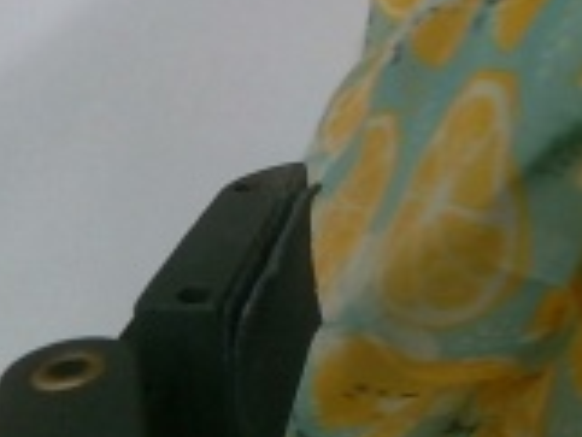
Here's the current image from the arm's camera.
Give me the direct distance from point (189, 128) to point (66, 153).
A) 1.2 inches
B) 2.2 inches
B

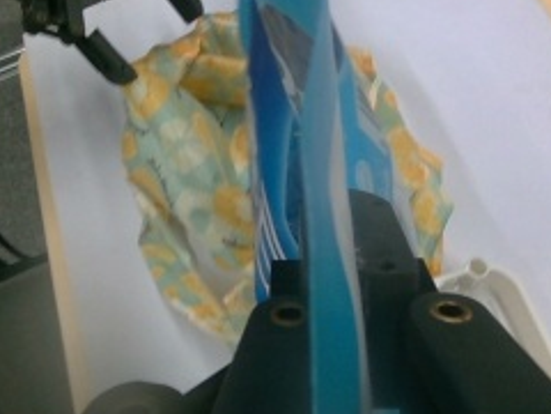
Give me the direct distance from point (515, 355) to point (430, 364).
0.4 inches

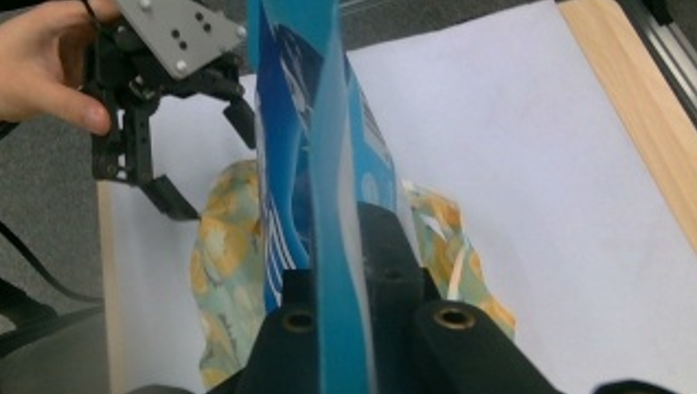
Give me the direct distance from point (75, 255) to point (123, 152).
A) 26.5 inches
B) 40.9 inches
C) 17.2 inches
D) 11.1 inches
B

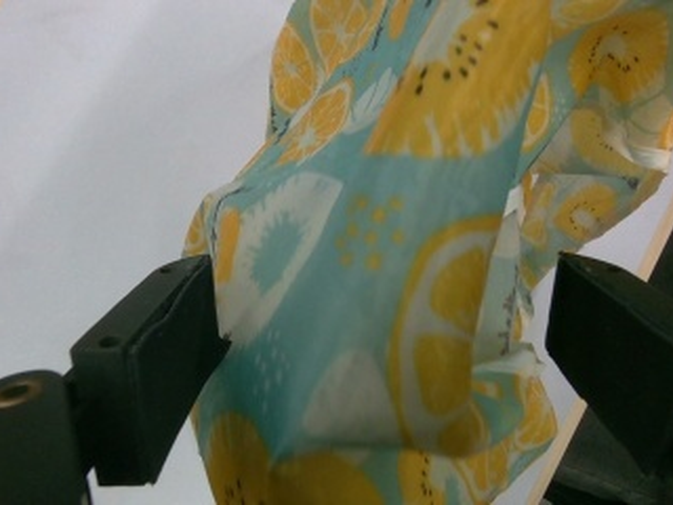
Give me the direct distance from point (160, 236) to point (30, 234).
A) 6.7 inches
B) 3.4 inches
B

